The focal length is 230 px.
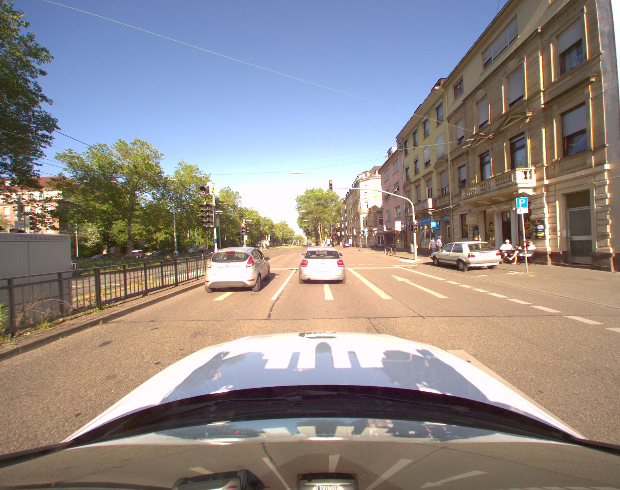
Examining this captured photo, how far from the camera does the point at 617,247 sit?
8.87 meters

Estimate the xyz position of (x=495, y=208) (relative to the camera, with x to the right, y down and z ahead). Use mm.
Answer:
(11095, -2161, 14247)

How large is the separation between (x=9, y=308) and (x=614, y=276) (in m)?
16.0

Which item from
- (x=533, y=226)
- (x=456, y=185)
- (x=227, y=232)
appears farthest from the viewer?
(x=227, y=232)

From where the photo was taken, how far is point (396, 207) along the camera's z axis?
3210 centimetres

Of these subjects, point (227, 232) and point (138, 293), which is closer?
point (138, 293)

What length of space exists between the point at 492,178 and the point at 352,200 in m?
53.8

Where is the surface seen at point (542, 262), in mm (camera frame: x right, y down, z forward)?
(11368, 901, 11538)

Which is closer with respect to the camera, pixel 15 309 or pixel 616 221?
pixel 15 309

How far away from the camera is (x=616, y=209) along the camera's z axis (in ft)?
29.0

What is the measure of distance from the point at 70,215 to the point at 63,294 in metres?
33.2

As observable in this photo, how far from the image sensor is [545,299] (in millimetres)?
5994

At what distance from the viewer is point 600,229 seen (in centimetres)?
932

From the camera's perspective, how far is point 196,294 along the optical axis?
7119 mm

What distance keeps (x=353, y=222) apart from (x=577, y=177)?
55801 mm

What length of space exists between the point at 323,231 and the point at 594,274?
6447 centimetres

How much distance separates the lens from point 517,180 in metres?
11.8

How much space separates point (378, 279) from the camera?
31.9 feet

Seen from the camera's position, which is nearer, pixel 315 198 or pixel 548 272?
pixel 548 272

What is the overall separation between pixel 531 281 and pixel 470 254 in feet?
8.90

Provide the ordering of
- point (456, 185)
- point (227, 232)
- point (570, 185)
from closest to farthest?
point (570, 185)
point (456, 185)
point (227, 232)

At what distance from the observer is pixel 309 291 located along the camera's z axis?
743 centimetres

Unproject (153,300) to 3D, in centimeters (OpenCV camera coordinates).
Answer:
(-422, 147, 608)
